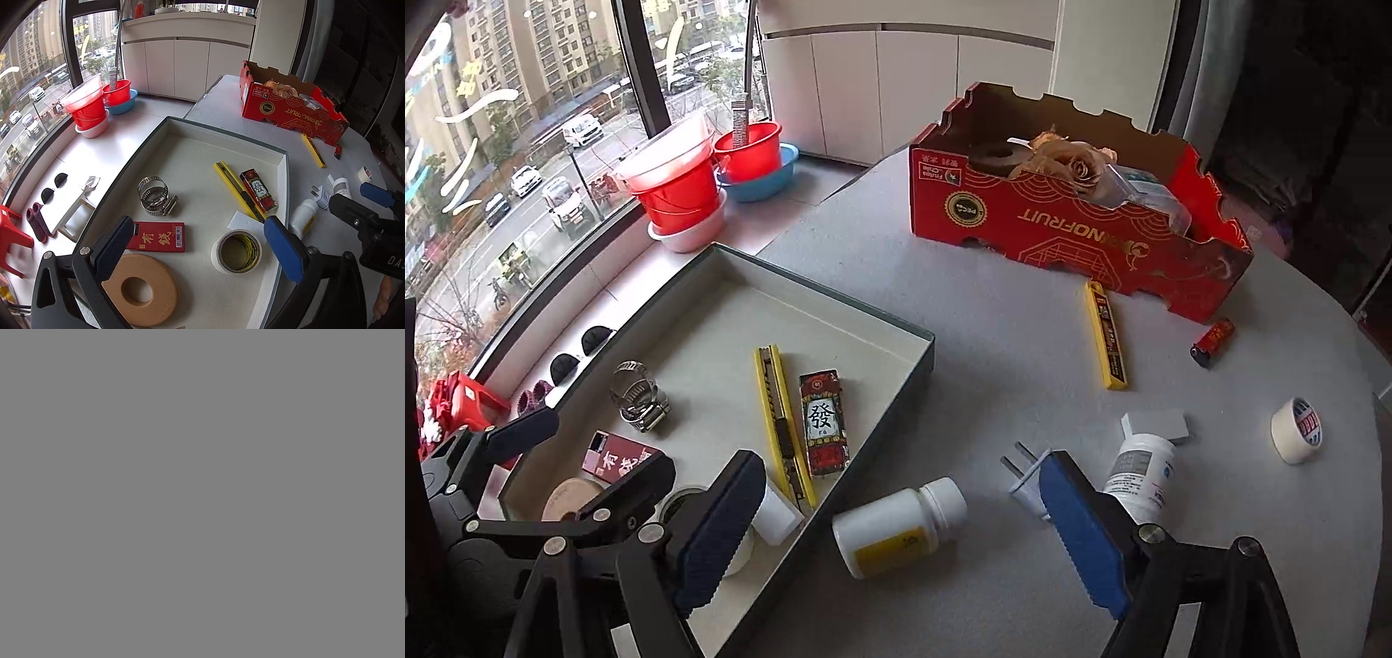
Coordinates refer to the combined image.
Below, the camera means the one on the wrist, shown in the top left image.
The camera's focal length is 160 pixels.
Of the red patterned lighter at x=258, y=194 and the tape roll at x=238, y=251, the camera is closer to the tape roll.
From the lens, pixel x=153, y=103 is about 1.34 metres away.
From where the picture was taken, pixel x=161, y=141 is about 0.25 metres away.
The camera sees the shallow white tray at x=228, y=134 at a depth of 0.23 metres.
